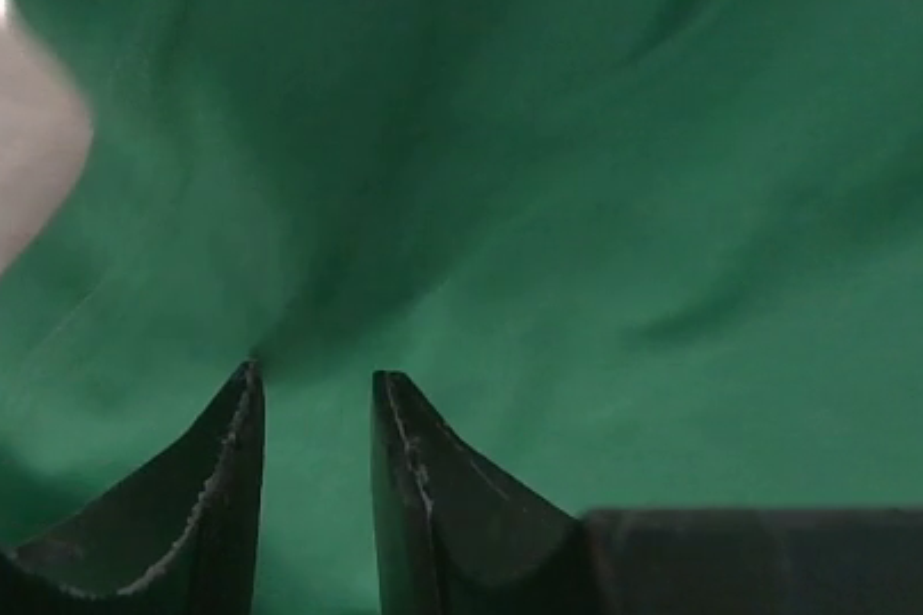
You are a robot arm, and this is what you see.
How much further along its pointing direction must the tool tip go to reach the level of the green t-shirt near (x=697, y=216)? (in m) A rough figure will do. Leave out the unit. 0.03
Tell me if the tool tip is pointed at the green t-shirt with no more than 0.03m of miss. No
